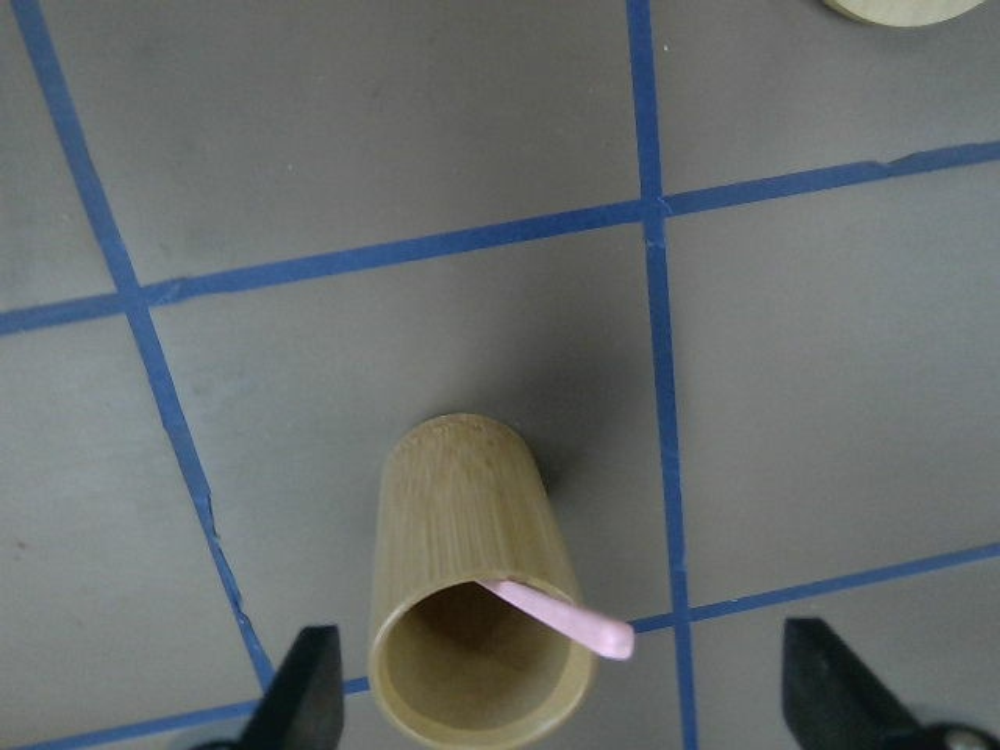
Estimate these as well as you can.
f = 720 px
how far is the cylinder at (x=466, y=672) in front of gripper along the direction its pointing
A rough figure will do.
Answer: 0.14 m or so.
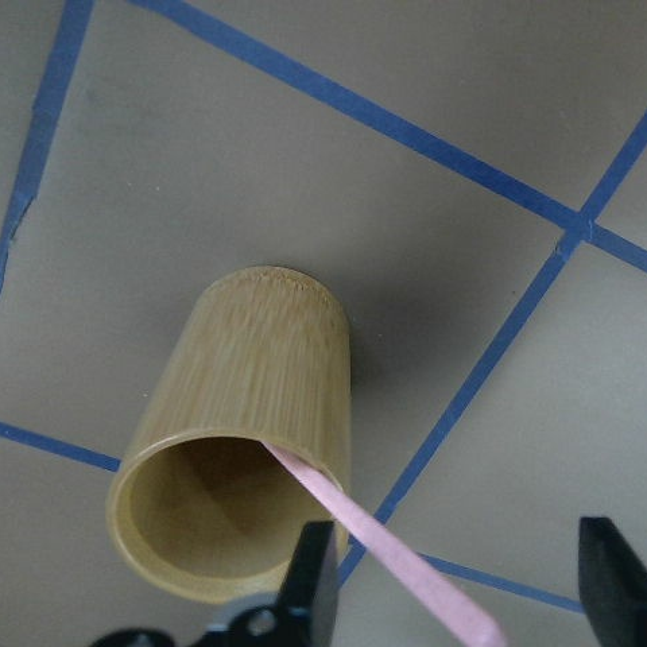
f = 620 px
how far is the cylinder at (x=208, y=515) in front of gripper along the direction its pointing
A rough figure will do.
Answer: 0.10 m or so.
